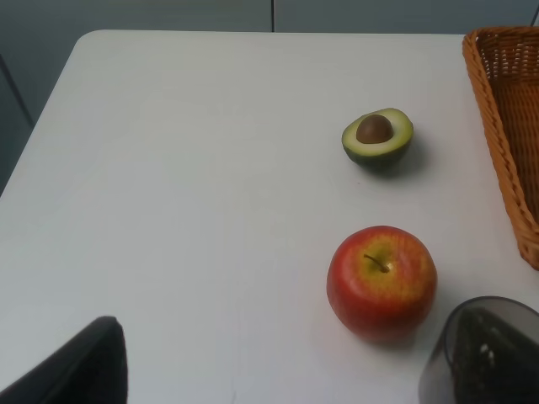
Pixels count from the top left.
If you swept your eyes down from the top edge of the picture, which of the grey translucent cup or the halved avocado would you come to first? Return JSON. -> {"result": "the halved avocado"}
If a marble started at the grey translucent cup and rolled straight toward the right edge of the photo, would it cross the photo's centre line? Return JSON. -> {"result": "no"}
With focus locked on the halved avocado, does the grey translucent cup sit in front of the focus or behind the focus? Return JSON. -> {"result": "in front of the focus"}
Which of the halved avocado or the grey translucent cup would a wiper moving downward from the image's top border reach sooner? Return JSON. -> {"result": "the halved avocado"}
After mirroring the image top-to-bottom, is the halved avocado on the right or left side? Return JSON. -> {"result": "right"}
